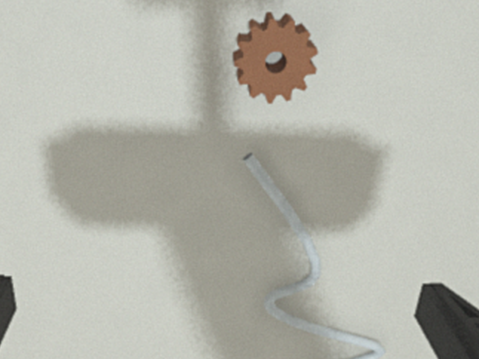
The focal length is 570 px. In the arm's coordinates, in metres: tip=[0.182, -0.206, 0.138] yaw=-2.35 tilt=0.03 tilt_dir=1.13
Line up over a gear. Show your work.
Gear: pixel (279, 70)
Spot straight below the gripper: (215, 101)
Offset right in the picture ≈ 0.031 m
Offset up in the picture ≈ 0.022 m
Picture right, in the arm's axes = (cos(yaw), sin(yaw)) = (cos(-2.35), sin(-2.35)) = (-0.703, -0.711)
Picture up, in the arm's axes = (-sin(yaw), cos(yaw)) = (0.711, -0.703)
Move = offset right × picture right + offset up × picture up = 0.031 × (-0.703, -0.711) + 0.022 × (0.711, -0.703) = (-0.006, -0.038) m
New position = tip + move = (0.182, -0.206) + (-0.006, -0.038) = (0.176, -0.244) m
Distance to move = √((-0.006)² + (-0.038)²) = 0.038 m
Already lined up (within 0.02 m)? 0.038 ≥ 0.02, so no
